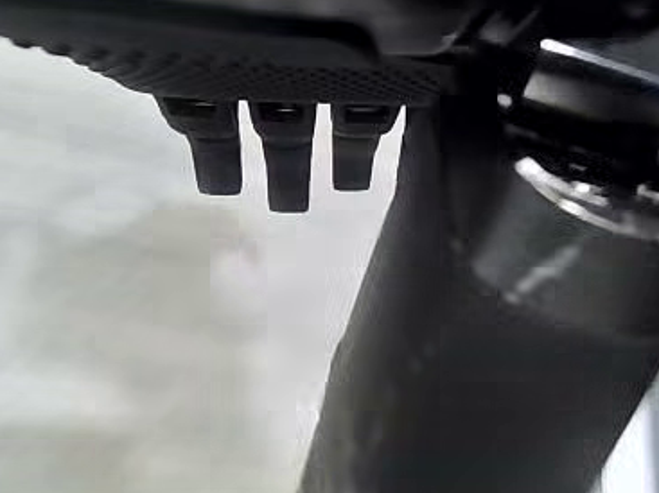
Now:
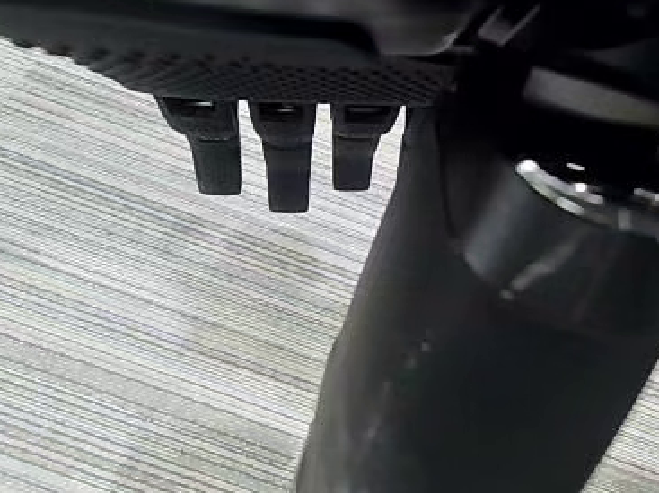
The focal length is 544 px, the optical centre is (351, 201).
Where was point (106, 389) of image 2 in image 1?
out of view
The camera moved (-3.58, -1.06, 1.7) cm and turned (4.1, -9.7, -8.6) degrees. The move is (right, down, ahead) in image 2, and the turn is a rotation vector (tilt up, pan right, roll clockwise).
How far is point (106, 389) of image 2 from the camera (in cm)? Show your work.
Match in image 1: out of view, so can't triangulate
Depth by eye ≈ 55.3 cm
